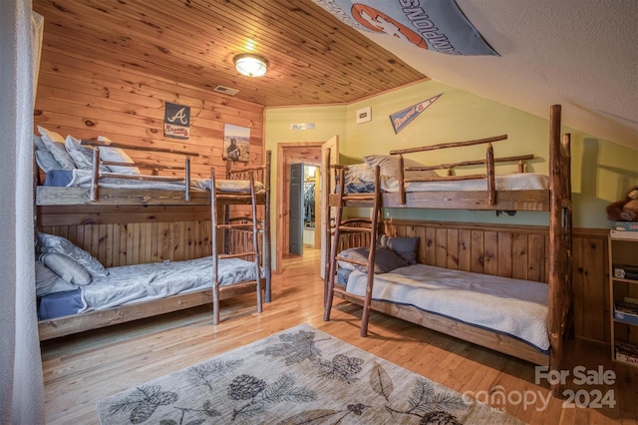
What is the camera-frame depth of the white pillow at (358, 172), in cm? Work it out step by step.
Edge pixels: (345, 171), (374, 171)
True span across the view ≈ 28.9 cm
Apparent span = 374 - 345 = 29 px
Focal length ≈ 290 px
Distance = focal length * true span / apparent span = 290 * 28.9 / 29 = 289.0 cm
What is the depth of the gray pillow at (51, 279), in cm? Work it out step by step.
Edge pixels: (35, 287), (78, 287)
True span across the view ≈ 33.1 cm
Apparent span = 78 - 35 = 43 px
Distance = focal length * true span / apparent span = 290 * 33.1 / 43 = 223.2 cm
